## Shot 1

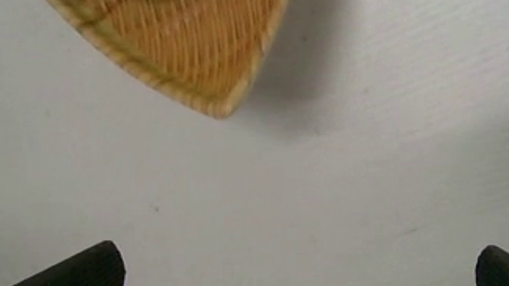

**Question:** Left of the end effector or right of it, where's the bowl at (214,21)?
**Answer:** left

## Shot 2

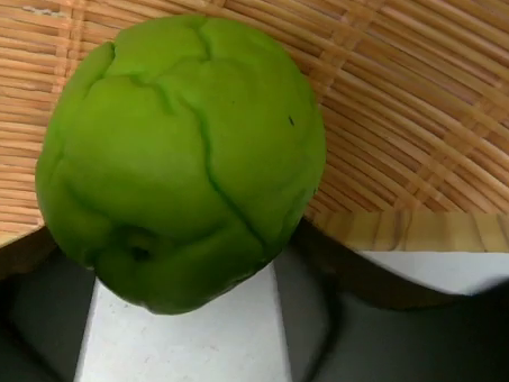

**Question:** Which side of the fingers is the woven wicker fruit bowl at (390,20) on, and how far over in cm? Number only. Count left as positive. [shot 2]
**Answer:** -5.5

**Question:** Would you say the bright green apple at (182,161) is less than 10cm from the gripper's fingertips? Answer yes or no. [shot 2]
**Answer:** Yes

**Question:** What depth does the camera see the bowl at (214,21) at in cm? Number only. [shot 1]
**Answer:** 34.3

